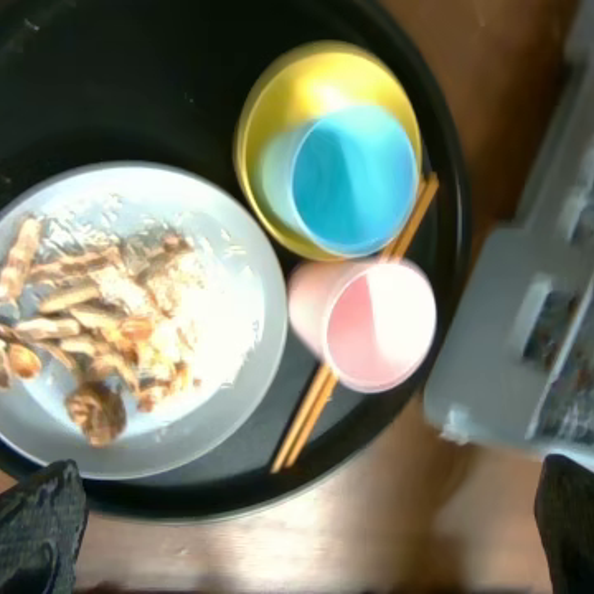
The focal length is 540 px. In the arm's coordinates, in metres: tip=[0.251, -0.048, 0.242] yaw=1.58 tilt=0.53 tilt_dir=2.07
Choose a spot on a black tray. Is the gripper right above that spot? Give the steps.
Black tray: pixel (70, 83)
Spot straight below the gripper: (118, 272)
Gap right in the picture ~ -0.018 m
Gap up in the picture ~ 0.104 m
Picture right, in the arm's axes = (cos(yaw), sin(yaw)) = (cos(1.58), sin(1.58)) = (-0.009, 1.000)
Picture up, in the arm's axes = (-sin(yaw), cos(yaw)) = (-1.000, -0.009)
Move = gap right * picture right + gap up * picture up = -0.018 * (-0.009, 1.000) + 0.104 * (-1.000, -0.009) = (-0.104, -0.019) m
Target = tip + move = (0.251, -0.048) + (-0.104, -0.019) = (0.147, -0.067) m
Length of the move = sqrt((-0.104)**2 + (-0.019)**2) = 0.106 m
Lined up (within 0.02 m)? 0.106 >= 0.02, so no
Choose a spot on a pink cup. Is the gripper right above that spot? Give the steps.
Pink cup: pixel (363, 314)
Spot straight below the gripper: (118, 272)
Gap right in the picture ~ 0.134 m
Gap up in the picture ~ -0.026 m
Picture right, in the arm's axes = (cos(yaw), sin(yaw)) = (cos(1.58), sin(1.58)) = (-0.009, 1.000)
Picture up, in the arm's axes = (-sin(yaw), cos(yaw)) = (-1.000, -0.009)
Move = gap right * picture right + gap up * picture up = 0.134 * (-0.009, 1.000) + (-0.026) * (-1.000, -0.009) = (0.025, 0.134) m
Target = tip + move = (0.251, -0.048) + (0.025, 0.134) = (0.276, 0.086) m
Length of the move = sqrt(0.025**2 + 0.134**2) = 0.136 m
Lined up (within 0.02 m)? 0.136 >= 0.02, so no
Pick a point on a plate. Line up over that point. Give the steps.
Plate: pixel (117, 198)
Spot straight below the gripper: (118, 272)
Gap right in the picture ~ 0.002 m
Gap up in the picture ~ 0.043 m
Picture right, in the arm's axes = (cos(yaw), sin(yaw)) = (cos(1.58), sin(1.58)) = (-0.009, 1.000)
Picture up, in the arm's axes = (-sin(yaw), cos(yaw)) = (-1.000, -0.009)
Move = gap right * picture right + gap up * picture up = 0.002 * (-0.009, 1.000) + 0.043 * (-1.000, -0.009) = (-0.043, 0.002) m
Target = tip + move = (0.251, -0.048) + (-0.043, 0.002) = (0.208, -0.046) m
Length of the move = sqrt((-0.043)**2 + 0.002**2) = 0.043 m
Already lined up (within 0.02 m)? 0.043 >= 0.02, so no
